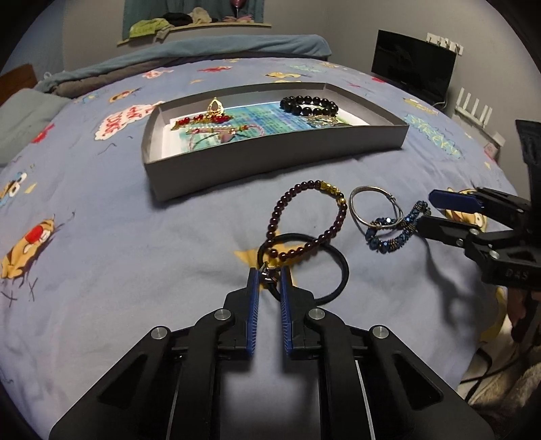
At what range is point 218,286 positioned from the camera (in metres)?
0.11

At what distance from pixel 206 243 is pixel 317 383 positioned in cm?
10.3

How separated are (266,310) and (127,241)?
0.10m

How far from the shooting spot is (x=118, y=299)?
3.63 inches

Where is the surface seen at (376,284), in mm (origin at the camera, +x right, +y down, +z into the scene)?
(67, 38, 116)

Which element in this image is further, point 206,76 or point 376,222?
point 206,76

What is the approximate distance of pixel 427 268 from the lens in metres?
0.12

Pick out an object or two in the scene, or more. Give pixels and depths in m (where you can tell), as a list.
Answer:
- garnet bracelet [306,216]
- bangle [355,206]
- bedspread [135,237]: 0.123 m
- black cord [332,267]

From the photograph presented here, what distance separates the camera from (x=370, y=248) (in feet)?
0.43

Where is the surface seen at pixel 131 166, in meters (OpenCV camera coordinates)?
(-0.148, -0.062, 0.181)

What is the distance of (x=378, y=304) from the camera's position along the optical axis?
10.7cm

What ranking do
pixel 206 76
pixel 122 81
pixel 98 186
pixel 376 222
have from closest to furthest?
pixel 376 222 → pixel 98 186 → pixel 206 76 → pixel 122 81

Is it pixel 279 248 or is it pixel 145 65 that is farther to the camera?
pixel 145 65

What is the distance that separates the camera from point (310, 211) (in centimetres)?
14.6

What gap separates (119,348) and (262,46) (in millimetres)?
1309

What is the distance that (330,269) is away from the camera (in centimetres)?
12.2

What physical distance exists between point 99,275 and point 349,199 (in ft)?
0.62

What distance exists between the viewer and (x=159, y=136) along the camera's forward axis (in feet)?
0.69
